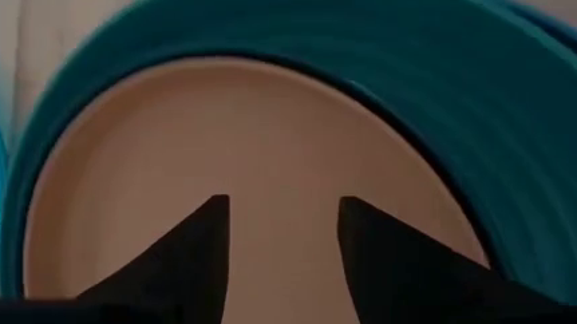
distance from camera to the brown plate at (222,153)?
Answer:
about 16.9 cm
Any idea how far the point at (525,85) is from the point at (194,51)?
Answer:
about 11.0 cm
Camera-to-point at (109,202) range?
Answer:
about 18.4 cm
